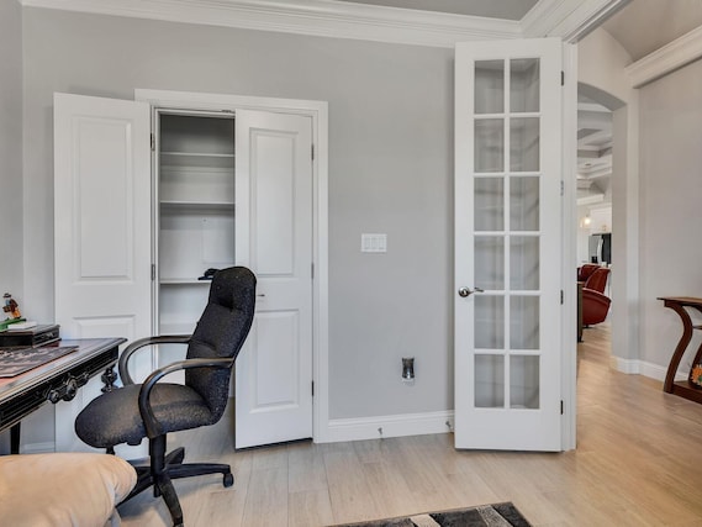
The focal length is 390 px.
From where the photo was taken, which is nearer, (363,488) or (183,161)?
(363,488)

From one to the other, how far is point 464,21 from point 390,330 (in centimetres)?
212

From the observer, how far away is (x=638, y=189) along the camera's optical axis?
147 inches

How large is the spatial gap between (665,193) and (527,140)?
7.23 feet

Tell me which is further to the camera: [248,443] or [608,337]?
[608,337]

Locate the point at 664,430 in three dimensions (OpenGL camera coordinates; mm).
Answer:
(2121, -1126, -2517)

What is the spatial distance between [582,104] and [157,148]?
4.84m

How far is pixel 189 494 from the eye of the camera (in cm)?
196

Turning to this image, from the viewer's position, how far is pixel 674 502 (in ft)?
5.77

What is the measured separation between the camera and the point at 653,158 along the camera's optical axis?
11.8 feet

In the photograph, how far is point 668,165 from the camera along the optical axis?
3.47 metres

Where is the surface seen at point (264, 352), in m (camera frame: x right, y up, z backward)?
(-0.53, -0.55, -2.43)

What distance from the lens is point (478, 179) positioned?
2387 millimetres

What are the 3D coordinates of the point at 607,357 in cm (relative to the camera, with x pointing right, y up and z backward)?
(299, -109, -436)

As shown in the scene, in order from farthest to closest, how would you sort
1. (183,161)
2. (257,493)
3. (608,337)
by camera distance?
(608,337) → (183,161) → (257,493)

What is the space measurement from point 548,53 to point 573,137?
514mm

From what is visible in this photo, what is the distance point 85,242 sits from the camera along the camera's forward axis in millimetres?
2194

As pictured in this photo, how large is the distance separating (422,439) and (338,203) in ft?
5.37

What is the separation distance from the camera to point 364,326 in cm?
256

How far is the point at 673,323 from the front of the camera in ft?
11.3

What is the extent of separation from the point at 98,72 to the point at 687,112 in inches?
180

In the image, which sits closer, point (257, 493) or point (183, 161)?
point (257, 493)

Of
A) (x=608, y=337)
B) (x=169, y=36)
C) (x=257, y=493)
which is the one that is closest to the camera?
(x=257, y=493)
